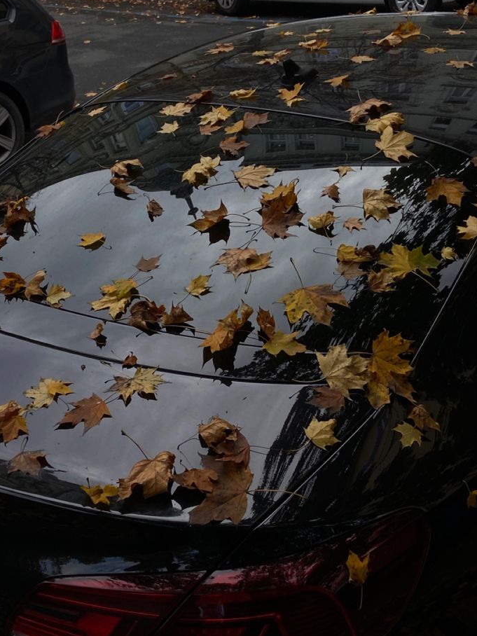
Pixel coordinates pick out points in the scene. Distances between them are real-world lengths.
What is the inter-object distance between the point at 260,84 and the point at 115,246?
35.7 inches

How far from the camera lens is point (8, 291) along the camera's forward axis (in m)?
2.16

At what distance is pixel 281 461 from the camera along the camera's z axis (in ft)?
5.16

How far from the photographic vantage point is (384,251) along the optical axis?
6.50 feet

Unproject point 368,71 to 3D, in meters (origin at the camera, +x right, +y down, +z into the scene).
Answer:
(0.44, -0.83, 2.66)

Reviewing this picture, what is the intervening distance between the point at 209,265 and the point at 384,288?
1.51 feet

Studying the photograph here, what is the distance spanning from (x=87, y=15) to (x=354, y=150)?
1235 cm

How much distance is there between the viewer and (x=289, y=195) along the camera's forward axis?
2.17 meters

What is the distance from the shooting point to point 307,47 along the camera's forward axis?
3.06 m

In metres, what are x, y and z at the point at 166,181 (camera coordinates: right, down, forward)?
(-0.22, -0.41, 2.37)

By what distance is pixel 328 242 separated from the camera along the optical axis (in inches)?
80.5

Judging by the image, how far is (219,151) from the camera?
94.0 inches

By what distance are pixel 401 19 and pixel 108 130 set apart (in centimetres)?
148

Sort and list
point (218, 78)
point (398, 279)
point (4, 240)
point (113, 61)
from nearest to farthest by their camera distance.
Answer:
point (398, 279) → point (4, 240) → point (218, 78) → point (113, 61)

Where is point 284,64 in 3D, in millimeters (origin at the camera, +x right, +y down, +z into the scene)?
(156, -869, 2698)

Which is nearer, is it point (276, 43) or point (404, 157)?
point (404, 157)

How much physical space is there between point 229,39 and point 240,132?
4.43 ft

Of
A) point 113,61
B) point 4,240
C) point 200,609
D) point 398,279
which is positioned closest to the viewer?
point 200,609

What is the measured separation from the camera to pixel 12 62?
6466mm

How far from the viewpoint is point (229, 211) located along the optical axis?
7.20 feet

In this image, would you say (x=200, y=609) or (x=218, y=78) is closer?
(x=200, y=609)

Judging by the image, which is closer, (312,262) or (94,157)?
(312,262)

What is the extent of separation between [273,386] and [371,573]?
0.45 meters
